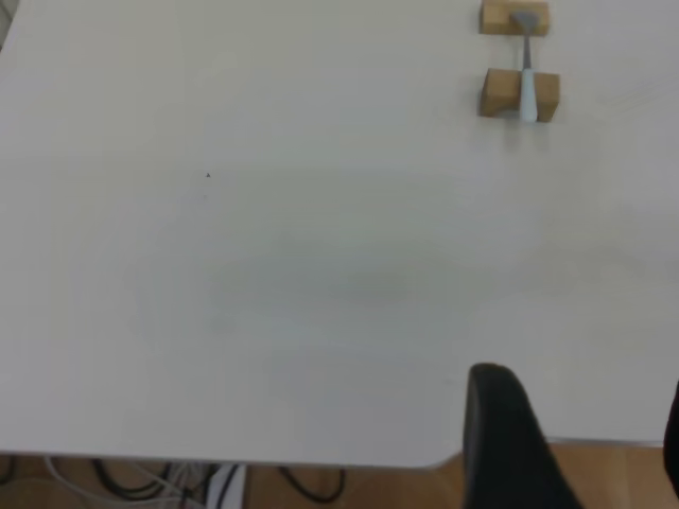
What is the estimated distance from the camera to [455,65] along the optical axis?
0.598m

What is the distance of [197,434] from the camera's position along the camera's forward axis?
0.460 m

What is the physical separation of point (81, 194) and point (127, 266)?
8.2 centimetres

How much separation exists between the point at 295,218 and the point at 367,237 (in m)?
0.061

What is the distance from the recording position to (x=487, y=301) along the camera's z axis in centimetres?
49.8

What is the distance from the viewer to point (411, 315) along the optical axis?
49.5 cm

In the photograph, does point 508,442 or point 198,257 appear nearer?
point 508,442

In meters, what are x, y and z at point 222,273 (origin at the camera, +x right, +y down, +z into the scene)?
(-0.098, 0.009, 0.513)

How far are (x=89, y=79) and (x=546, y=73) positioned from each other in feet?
1.331

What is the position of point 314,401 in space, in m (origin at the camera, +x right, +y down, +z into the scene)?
(-0.023, 0.101, 0.469)

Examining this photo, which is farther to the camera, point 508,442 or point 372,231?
point 372,231

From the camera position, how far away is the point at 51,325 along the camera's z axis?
497 mm

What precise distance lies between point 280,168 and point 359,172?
0.067 metres

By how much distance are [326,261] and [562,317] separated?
185mm

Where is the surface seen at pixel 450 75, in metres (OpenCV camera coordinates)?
(0.094, -0.170, 0.593)

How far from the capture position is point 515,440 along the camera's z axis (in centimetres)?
9.1

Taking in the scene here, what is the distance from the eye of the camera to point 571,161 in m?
0.551

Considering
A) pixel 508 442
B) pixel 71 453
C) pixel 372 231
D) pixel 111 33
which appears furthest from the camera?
pixel 111 33

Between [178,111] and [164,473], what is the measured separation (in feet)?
2.426

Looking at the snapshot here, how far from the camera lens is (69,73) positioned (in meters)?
0.601

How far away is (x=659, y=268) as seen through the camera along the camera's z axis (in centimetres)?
50.8

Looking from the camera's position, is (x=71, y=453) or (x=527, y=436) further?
(x=71, y=453)

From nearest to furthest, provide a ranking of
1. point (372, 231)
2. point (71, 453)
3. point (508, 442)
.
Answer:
point (508, 442)
point (71, 453)
point (372, 231)
